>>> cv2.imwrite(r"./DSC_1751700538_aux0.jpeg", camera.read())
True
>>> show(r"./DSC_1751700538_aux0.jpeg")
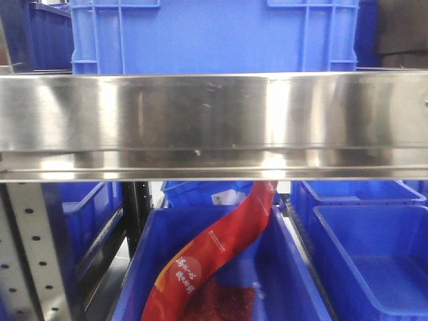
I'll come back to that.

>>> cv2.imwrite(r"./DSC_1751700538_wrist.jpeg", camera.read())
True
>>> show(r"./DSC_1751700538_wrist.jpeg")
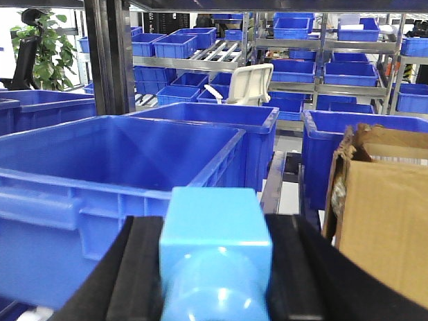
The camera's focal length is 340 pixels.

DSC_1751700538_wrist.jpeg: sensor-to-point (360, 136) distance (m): 0.53
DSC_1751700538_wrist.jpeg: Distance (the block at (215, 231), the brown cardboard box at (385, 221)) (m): 0.31
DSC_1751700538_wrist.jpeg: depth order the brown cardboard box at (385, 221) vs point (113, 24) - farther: point (113, 24)
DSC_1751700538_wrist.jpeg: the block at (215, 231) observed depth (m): 0.10
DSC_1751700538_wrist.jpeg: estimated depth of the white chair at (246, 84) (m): 2.31
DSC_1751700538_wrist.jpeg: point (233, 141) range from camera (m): 0.57
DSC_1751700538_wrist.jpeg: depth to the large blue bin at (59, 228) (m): 0.32
